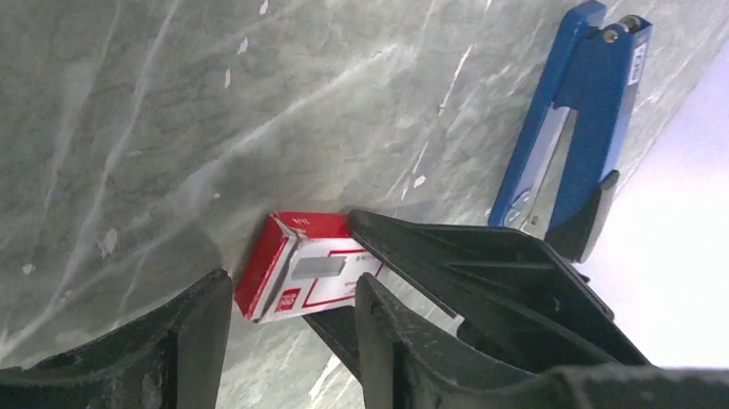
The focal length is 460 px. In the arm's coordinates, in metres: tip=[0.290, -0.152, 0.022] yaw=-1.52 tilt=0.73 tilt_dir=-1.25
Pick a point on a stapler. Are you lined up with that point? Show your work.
Stapler: pixel (566, 125)
Spot straight below the gripper: (271, 258)
Error right in the image ≈ 0.199 m
Error up in the image ≈ -0.014 m, after correcting for the viewing angle (in raw pixels, the point is above the landing spot)
Image right, in the arm's axes = (cos(yaw), sin(yaw)) = (cos(-1.52), sin(-1.52)) = (0.051, -0.999)
Image up, in the arm's axes = (-sin(yaw), cos(yaw)) = (0.999, 0.051)
Move = error right × image right + error up × image up = 0.199 × (0.051, -0.999) + (-0.014) × (0.999, 0.051) = (-0.004, -0.200) m
Target = tip + move = (0.290, -0.152) + (-0.004, -0.200) = (0.286, -0.352) m
Distance to move = √((-0.004)² + (-0.200)²) = 0.200 m
Lined up (within 0.02 m)? 0.200 ≥ 0.02, so no
